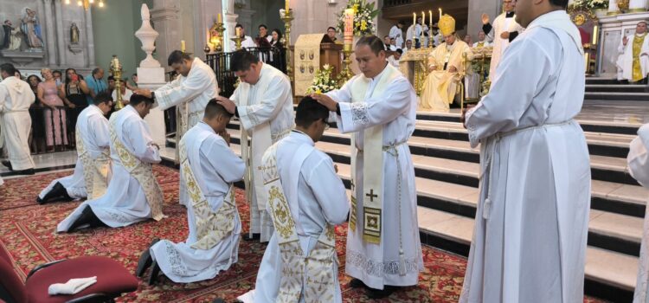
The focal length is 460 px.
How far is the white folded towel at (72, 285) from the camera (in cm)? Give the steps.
Endpoints: (48, 288), (96, 282)
Real size ~ 25.7 cm
Apparent size = sqrt((96 - 48)**2 + (288 - 282)**2) = 48 px
Distance = focal length * real size / apparent size = 460 * 25.7 / 48 = 246.3 cm
